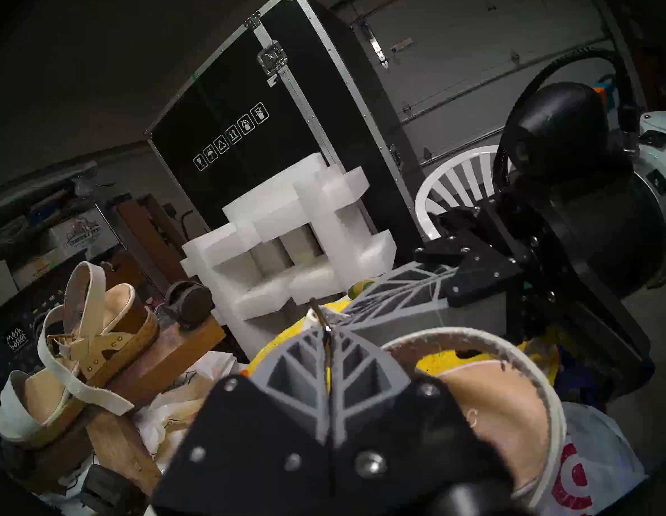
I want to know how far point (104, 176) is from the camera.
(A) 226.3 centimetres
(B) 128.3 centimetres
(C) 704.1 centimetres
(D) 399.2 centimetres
A
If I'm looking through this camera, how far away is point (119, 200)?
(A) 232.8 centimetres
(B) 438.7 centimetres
A
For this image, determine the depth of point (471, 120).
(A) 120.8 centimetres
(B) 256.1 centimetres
B
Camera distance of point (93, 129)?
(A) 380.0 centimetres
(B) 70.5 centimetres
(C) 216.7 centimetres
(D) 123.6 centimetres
C
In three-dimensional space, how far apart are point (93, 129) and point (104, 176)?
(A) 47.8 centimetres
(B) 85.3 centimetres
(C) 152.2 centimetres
A
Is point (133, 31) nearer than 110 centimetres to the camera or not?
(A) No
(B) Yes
A
